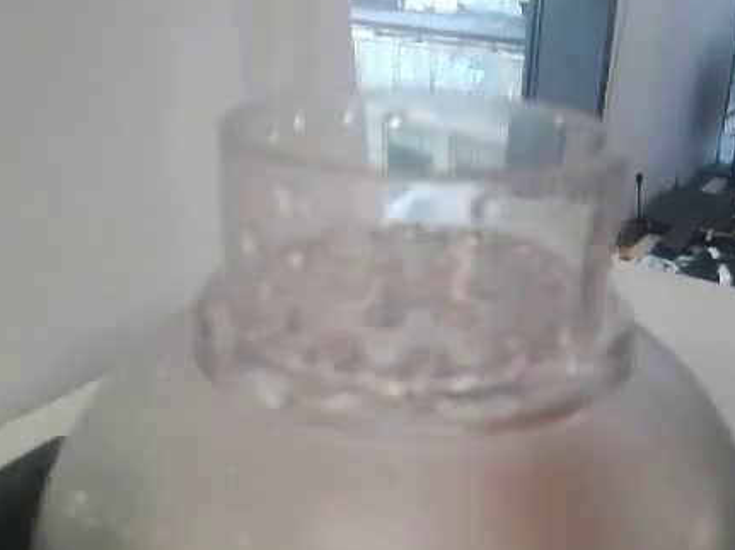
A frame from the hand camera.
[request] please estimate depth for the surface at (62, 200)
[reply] 0.48 m
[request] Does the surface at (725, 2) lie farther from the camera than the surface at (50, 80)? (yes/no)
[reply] Yes
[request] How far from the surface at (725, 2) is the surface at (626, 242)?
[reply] 1.00 m
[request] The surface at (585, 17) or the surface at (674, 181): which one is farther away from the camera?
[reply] The surface at (674, 181)
